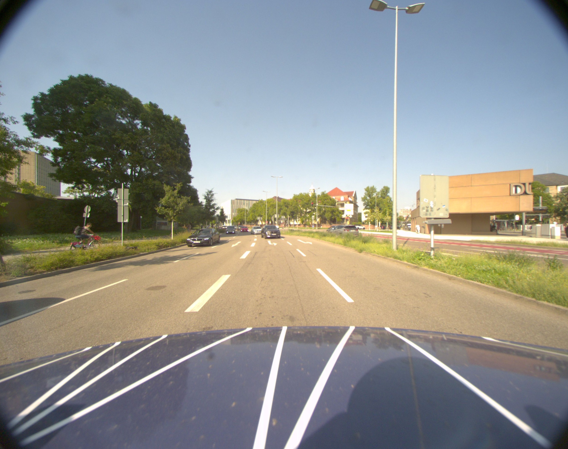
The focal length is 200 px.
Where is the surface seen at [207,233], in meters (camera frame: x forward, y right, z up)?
(19.10, -7.46, -0.64)

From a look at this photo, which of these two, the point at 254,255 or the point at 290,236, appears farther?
the point at 290,236

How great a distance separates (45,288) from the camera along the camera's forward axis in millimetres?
5859

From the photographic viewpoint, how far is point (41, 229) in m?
23.5

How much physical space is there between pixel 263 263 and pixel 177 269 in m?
3.52

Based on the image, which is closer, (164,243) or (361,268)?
(361,268)

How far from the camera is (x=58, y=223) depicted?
955 inches

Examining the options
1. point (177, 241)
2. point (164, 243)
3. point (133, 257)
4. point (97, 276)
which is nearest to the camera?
point (97, 276)

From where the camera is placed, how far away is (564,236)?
19.3 meters

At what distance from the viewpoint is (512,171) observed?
2267 centimetres

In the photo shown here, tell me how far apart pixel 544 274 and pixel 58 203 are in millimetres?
43455

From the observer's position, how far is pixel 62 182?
83.0 ft

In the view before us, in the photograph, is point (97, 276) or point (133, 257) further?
point (133, 257)

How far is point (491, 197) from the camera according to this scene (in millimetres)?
23499

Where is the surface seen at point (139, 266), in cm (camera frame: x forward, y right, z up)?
(902, -658, -178)

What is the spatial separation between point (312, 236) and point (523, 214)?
88.4 ft

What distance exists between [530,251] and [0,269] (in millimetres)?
23563

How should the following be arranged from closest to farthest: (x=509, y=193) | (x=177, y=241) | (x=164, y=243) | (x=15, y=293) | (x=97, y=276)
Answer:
(x=15, y=293) → (x=97, y=276) → (x=164, y=243) → (x=177, y=241) → (x=509, y=193)

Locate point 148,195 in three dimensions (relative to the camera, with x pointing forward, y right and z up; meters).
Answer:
(22.39, -15.33, 3.54)

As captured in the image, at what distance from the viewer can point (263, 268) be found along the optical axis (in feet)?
26.1

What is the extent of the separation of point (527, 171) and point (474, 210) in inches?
237

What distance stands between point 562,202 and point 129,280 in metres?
120

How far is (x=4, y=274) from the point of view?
20.0 feet
